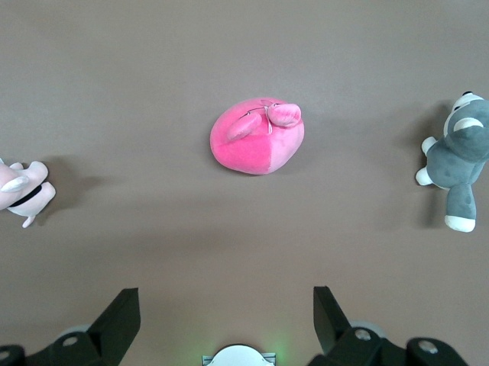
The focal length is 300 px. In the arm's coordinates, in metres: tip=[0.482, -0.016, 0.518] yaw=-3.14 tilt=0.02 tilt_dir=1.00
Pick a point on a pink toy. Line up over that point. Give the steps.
Pink toy: pixel (257, 135)
Where the gripper would land: (241, 180)
Error right in the image ≈ 0.032 m
Error up in the image ≈ 0.099 m
Image right, in the arm's axes = (cos(yaw), sin(yaw)) = (cos(-3.14), sin(-3.14)) = (-1.000, -0.002)
Image up, in the arm's axes = (-sin(yaw), cos(yaw)) = (0.002, -1.000)
Move = error right · image right + error up · image up = 0.032 · (-1.000, -0.002) + 0.099 · (0.002, -1.000) = (-0.032, -0.099) m
Goal = tip + move = (0.482, -0.016) + (-0.032, -0.099) = (0.450, -0.115) m
Length of the move = √((-0.032)² + (-0.099)²) = 0.104 m
Lined up before moving (within 0.02 m)? 0.104 ≥ 0.02, so no
